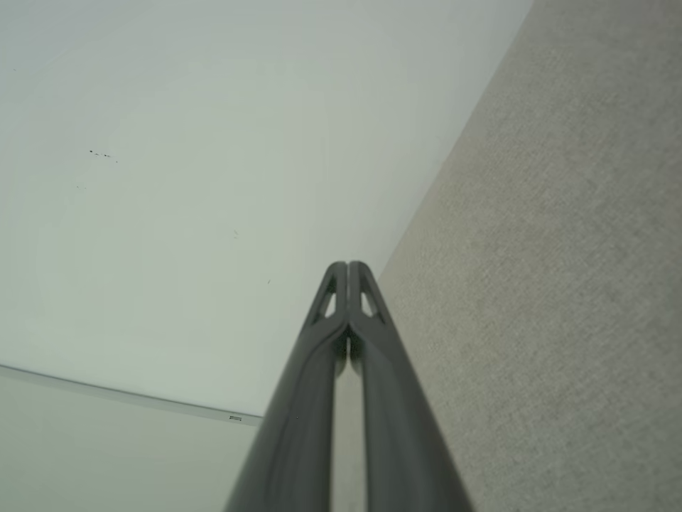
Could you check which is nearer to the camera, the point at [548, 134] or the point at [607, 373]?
point at [607, 373]

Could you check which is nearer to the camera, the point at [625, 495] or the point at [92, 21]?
point at [625, 495]

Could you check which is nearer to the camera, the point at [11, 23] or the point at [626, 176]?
point at [626, 176]

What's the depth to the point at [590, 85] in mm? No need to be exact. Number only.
200

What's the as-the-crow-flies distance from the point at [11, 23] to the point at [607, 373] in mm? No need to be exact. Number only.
774

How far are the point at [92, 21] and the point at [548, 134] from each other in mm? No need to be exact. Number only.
617

